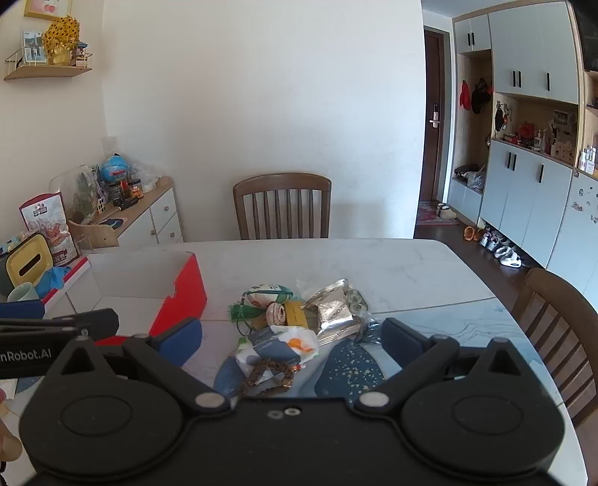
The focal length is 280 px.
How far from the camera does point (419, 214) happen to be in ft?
8.976

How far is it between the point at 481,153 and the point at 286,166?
2.518 meters

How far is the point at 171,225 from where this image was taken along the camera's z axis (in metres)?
1.255

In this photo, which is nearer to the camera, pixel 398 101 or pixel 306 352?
pixel 306 352

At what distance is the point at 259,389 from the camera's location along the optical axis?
0.353 meters

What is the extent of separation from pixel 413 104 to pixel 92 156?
1.590 m

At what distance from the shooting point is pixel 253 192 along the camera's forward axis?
1.249 m

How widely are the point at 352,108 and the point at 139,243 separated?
109.4cm

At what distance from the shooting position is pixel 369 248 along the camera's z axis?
0.687 meters

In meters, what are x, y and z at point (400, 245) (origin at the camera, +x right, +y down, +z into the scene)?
(0.277, -0.026, 0.691)

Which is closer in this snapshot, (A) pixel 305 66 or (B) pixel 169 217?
(A) pixel 305 66

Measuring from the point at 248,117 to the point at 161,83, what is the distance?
1.561ft

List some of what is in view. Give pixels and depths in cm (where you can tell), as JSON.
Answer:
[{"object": "silver foil pouch", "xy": [335, 312], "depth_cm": 43.7}, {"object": "crumpled white packet", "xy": [278, 346], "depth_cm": 35.5}, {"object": "brown bead bracelet", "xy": [271, 374]}, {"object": "yellow block", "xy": [295, 313], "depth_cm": 44.7}]

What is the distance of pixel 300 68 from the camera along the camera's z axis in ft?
3.466

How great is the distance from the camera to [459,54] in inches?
78.49

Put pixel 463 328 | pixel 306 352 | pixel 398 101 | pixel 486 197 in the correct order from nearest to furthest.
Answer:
pixel 306 352, pixel 463 328, pixel 398 101, pixel 486 197

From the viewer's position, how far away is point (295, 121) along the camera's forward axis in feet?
3.893

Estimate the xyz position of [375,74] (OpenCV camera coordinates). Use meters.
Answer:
(0.388, -0.854, 1.075)
